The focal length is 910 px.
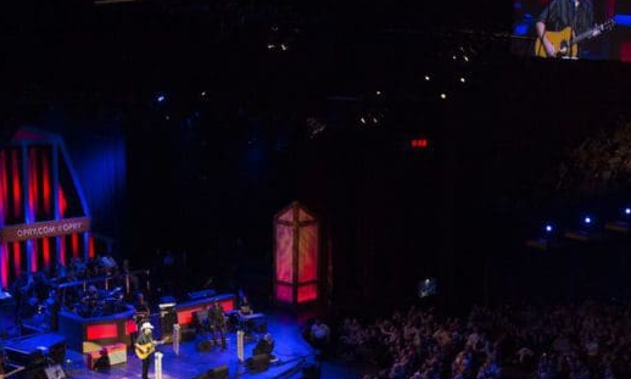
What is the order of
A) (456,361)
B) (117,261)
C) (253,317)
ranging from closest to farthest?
1. (456,361)
2. (253,317)
3. (117,261)

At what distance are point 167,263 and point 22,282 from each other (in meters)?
4.01

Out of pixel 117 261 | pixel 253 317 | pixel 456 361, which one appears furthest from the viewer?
pixel 117 261

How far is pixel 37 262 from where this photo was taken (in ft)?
79.7

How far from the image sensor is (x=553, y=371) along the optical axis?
16.3m

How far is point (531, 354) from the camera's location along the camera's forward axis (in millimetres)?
18314

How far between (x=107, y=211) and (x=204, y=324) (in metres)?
6.09

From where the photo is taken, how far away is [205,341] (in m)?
20.1

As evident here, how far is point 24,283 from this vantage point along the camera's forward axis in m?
22.4

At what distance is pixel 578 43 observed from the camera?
25.8 meters

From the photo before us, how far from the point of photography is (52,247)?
2460 cm

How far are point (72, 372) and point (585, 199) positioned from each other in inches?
532

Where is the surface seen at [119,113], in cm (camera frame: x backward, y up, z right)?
(-1977, 159, -415)

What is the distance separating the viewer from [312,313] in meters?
23.5

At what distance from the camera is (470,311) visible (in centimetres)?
2288

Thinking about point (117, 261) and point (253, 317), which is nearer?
point (253, 317)

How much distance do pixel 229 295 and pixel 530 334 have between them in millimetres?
7204

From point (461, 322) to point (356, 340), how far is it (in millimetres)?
2656

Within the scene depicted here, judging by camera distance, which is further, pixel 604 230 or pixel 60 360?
pixel 604 230

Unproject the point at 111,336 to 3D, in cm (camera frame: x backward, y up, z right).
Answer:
(-1944, -314, -432)

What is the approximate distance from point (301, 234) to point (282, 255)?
80cm

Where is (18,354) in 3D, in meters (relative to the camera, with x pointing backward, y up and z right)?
(-17.72, -3.18, -5.71)

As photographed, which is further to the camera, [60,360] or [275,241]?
[275,241]
